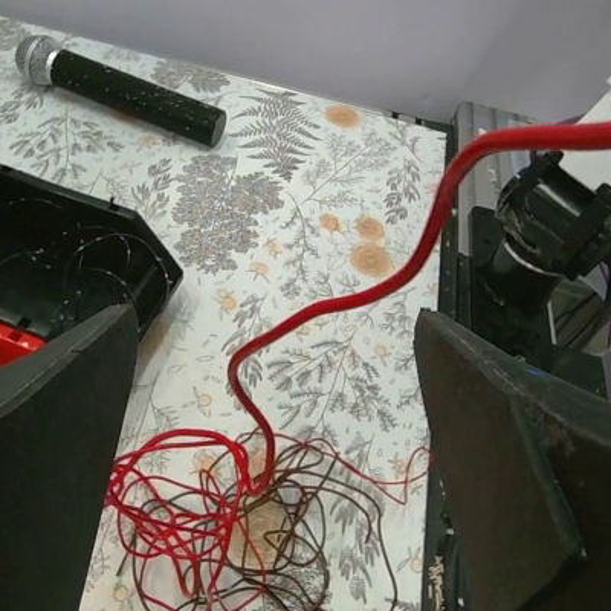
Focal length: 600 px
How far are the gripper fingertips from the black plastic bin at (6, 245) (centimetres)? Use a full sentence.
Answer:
From the fingertips, the distance to the black plastic bin comes to 40.1 cm.
